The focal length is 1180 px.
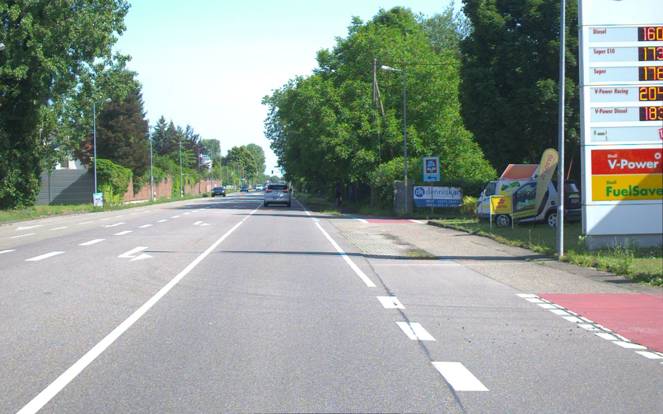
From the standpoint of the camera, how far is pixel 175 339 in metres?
11.4

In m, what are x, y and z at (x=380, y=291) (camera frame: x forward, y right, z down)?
(16.39, 0.71, 1.23)

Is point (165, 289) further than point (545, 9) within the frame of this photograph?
No

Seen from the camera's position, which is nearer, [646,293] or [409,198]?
[646,293]

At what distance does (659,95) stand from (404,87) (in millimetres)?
52198

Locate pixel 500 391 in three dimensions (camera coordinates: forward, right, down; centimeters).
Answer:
(867, 125, 137)

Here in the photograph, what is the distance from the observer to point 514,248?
90.4 ft

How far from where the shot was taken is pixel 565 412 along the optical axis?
7861 millimetres

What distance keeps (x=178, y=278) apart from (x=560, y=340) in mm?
8332

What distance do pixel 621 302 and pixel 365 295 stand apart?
335cm

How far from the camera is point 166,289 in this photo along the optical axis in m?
16.6

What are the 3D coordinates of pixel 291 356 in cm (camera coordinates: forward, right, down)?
(1034, -33, 134)

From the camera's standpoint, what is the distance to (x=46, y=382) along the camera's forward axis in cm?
885

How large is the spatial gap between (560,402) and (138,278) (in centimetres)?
1129

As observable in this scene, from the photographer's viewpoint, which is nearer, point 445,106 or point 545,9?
point 545,9

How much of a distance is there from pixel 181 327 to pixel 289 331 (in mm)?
1162

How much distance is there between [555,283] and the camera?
18.5 meters

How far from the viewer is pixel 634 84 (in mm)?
24022

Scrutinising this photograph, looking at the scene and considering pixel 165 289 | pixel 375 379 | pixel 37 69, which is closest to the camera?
pixel 375 379

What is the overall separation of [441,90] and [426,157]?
9927 millimetres

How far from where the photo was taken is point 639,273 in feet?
63.0

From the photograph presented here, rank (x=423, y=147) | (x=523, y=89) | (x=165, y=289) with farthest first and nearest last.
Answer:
(x=423, y=147) → (x=523, y=89) → (x=165, y=289)

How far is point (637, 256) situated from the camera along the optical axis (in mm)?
19506
